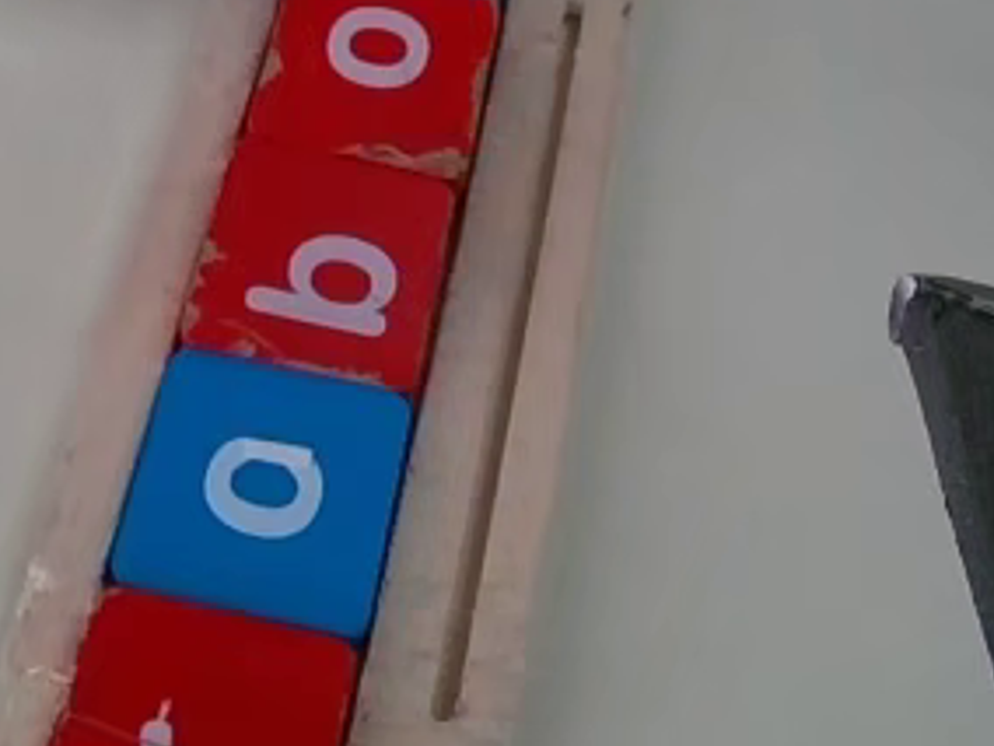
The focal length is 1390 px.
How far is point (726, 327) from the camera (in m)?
0.19
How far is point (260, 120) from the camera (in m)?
0.19
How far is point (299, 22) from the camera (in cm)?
19.6
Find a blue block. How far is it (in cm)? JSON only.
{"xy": [257, 513], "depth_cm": 16.1}
